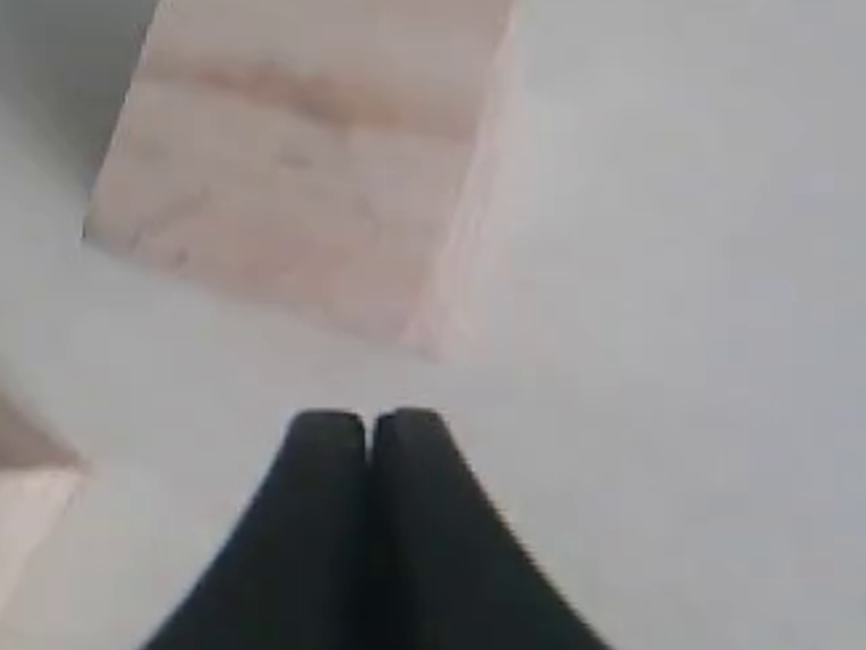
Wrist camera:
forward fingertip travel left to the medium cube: 99 millimeters
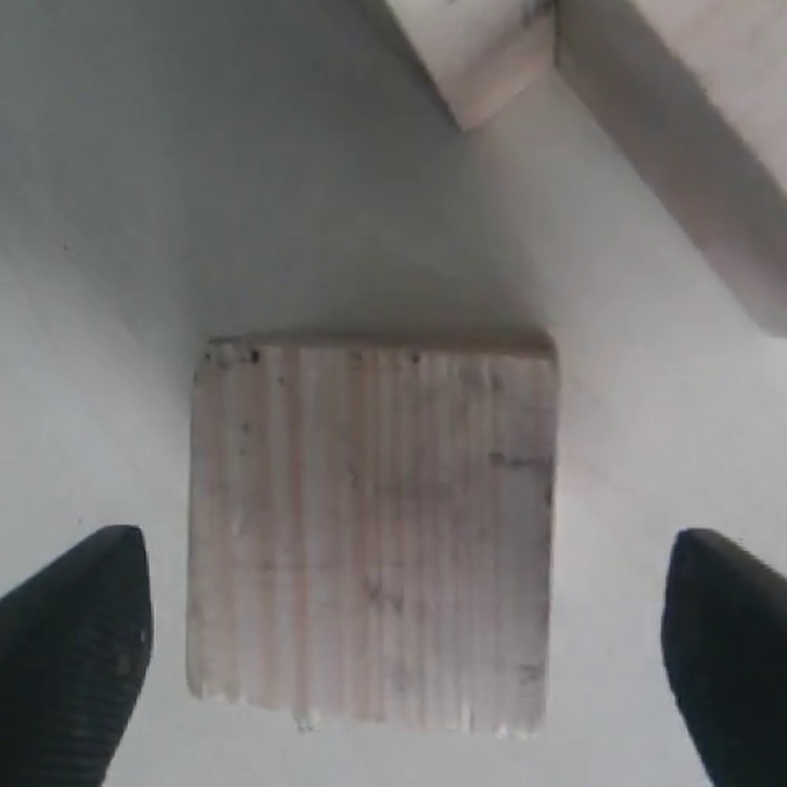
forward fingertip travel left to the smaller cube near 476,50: 13 millimeters
